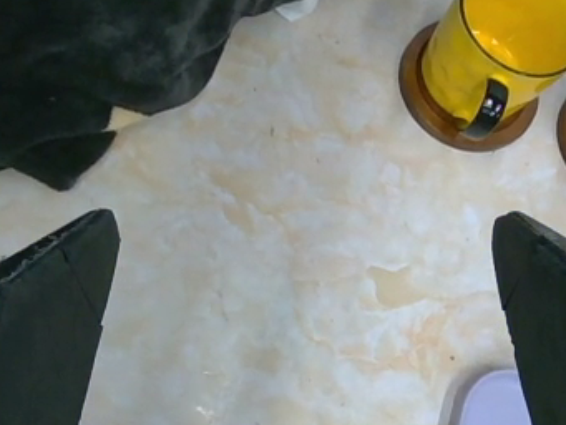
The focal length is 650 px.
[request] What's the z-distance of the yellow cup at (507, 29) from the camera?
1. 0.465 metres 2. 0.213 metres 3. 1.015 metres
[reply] 1. 0.465 metres
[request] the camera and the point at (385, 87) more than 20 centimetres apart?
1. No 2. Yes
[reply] 2. Yes
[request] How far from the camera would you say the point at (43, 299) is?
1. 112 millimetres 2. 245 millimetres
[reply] 1. 112 millimetres
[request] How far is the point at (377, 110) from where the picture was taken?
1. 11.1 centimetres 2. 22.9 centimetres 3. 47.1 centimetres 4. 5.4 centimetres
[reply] 3. 47.1 centimetres
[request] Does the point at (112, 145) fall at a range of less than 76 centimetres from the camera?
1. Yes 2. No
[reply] 1. Yes
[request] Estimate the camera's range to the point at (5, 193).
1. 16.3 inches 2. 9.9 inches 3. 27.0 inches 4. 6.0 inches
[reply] 1. 16.3 inches
